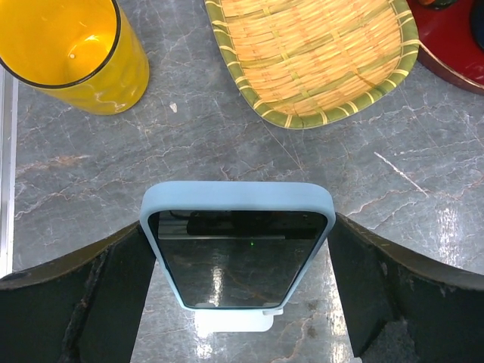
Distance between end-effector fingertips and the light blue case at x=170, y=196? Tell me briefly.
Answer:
Close to 0.053 meters.
